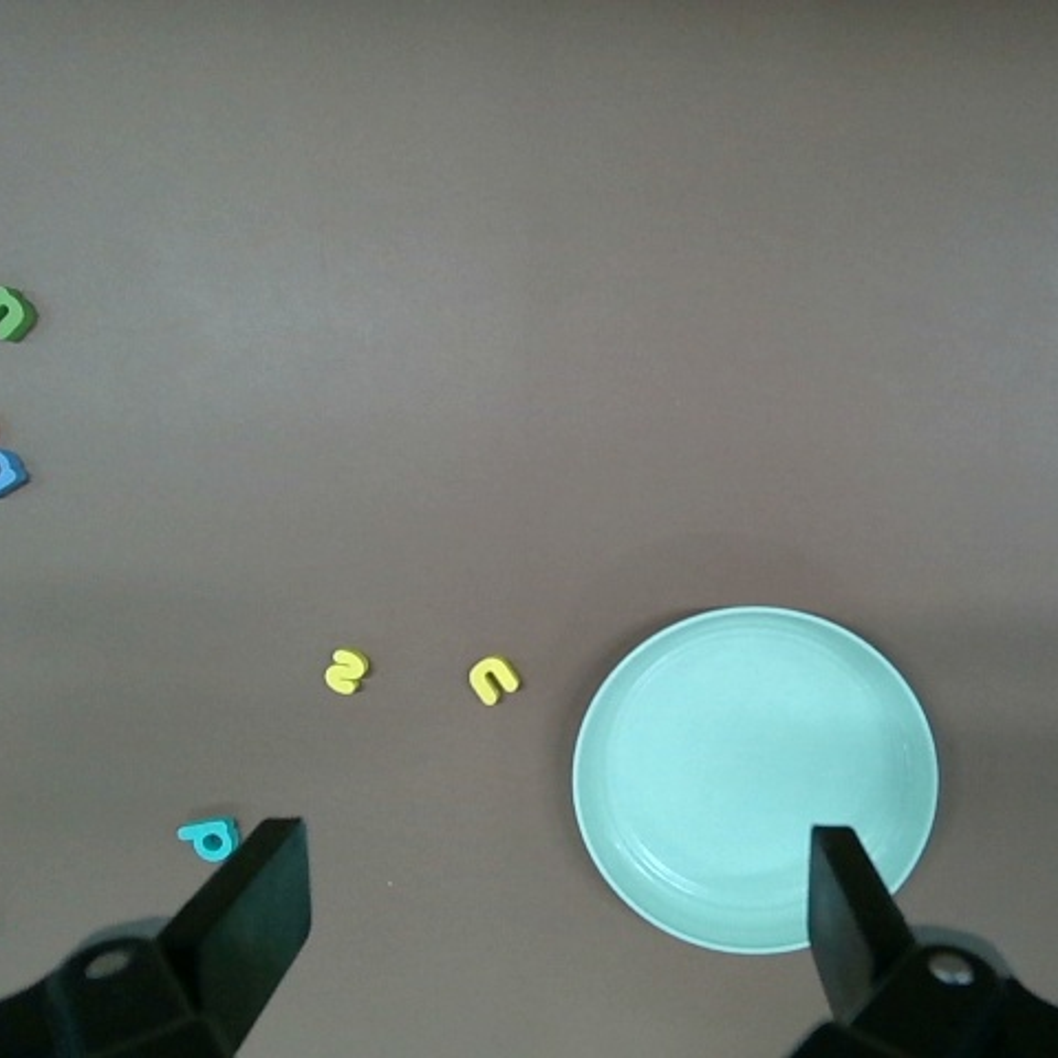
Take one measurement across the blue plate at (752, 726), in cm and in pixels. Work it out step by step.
Actual size: about 19.9 cm
Edges: (599, 871), (905, 682)
Size in pixels = sqrt((905 - 599)^2 + (871 - 682)^2) = 360 px
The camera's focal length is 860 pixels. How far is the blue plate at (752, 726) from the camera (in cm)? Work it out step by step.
Distance from the camera = focal length * actual size / size in pixels = 860 * 19.9 / 360 = 47.5 cm
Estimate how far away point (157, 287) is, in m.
0.477
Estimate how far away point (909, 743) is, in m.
0.461
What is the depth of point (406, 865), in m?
0.508
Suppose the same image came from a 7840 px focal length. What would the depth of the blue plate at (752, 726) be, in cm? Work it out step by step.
Distance from the camera = focal length * actual size / size in pixels = 7840 * 19.9 / 360 = 433.4 cm
